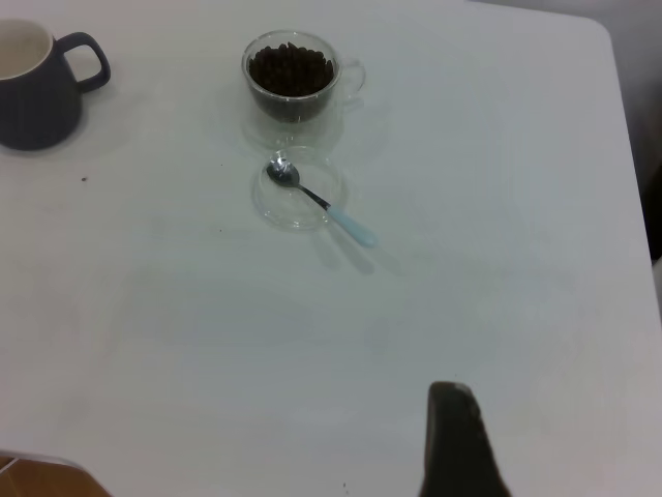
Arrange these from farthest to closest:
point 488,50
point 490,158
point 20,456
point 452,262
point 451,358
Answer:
point 488,50 → point 490,158 → point 452,262 → point 451,358 → point 20,456

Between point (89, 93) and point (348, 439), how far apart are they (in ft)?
1.360

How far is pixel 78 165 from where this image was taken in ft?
1.878

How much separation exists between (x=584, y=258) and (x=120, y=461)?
0.409 metres

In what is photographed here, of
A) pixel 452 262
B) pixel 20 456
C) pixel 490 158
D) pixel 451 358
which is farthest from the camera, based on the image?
pixel 490 158

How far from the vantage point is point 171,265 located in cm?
52.3

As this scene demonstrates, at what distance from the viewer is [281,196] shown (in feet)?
1.865

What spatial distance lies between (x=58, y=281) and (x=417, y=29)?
45.5 cm

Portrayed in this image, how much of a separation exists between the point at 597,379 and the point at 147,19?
0.565 m

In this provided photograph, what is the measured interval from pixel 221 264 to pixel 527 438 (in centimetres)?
27.3

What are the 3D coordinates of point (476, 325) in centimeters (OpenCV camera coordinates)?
(12.2, 5.8, 51.1)

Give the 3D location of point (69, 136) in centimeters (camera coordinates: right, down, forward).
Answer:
(-23.7, -11.0, 58.8)

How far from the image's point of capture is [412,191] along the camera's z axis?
1.903 ft

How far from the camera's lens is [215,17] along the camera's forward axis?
0.690 metres

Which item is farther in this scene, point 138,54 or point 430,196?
point 138,54

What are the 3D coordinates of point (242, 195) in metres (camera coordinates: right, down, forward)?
(-0.075, -0.054, 0.567)

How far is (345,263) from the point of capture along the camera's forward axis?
53.5 cm

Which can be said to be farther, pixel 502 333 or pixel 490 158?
pixel 490 158

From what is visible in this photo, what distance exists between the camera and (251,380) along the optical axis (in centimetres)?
47.5

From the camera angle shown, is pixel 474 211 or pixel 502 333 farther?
pixel 474 211

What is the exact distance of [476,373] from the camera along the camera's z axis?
19.25 inches

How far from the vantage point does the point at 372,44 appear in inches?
26.82

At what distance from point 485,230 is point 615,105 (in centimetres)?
22.4
